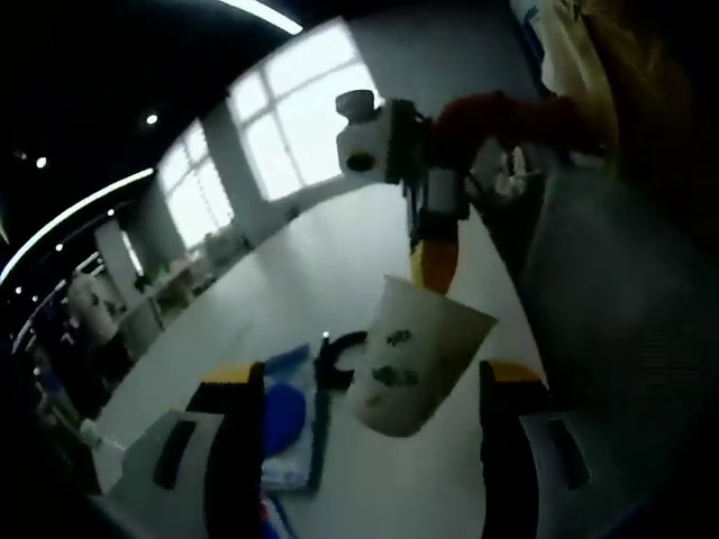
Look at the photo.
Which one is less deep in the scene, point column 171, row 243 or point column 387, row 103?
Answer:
point column 387, row 103
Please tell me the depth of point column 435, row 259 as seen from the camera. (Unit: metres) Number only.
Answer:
0.16
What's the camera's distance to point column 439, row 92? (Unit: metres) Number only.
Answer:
1.76
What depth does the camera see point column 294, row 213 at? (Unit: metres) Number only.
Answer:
2.70
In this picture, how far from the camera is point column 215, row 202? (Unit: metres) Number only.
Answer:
2.91
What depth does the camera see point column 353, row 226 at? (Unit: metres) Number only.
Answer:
0.95
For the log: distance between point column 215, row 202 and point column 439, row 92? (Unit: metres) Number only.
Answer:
3.24
